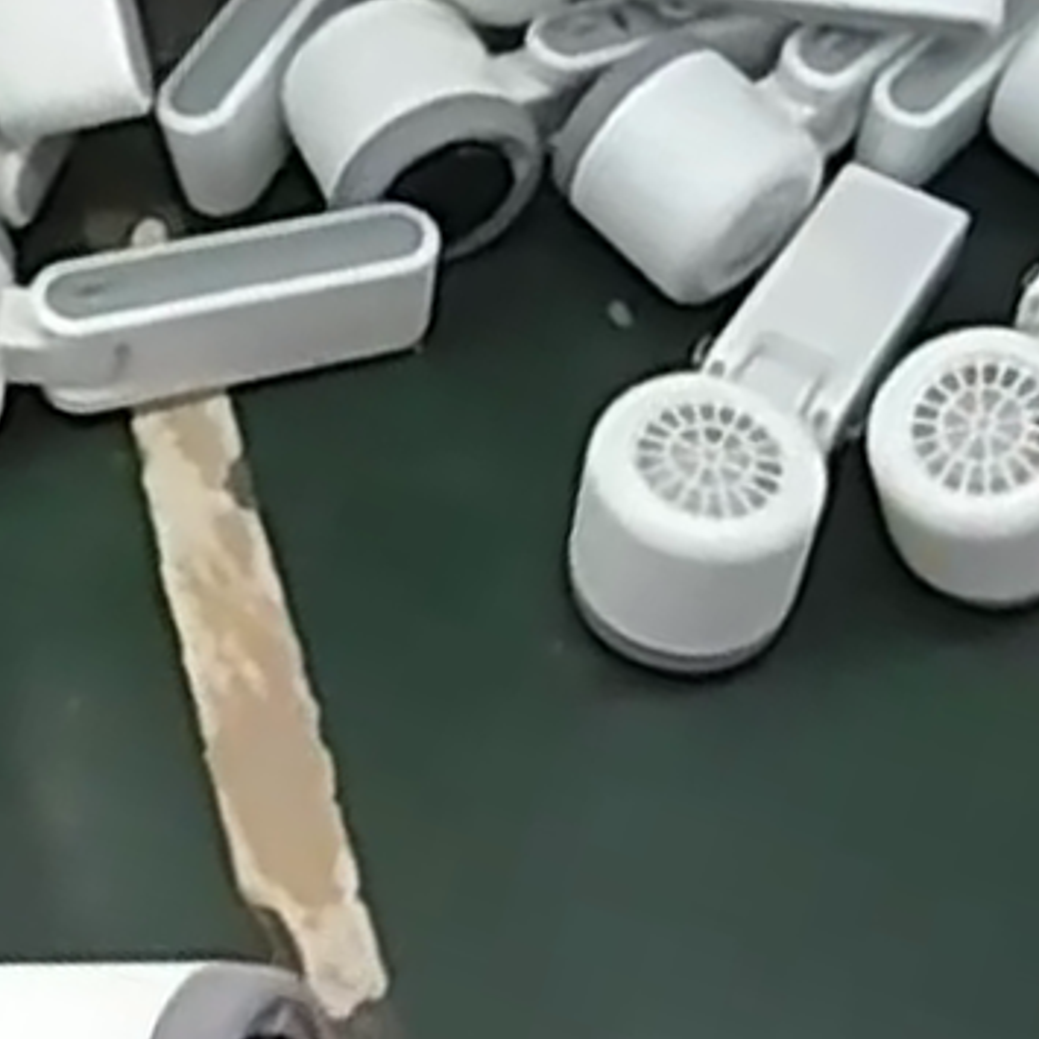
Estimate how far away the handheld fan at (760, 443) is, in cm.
57.2
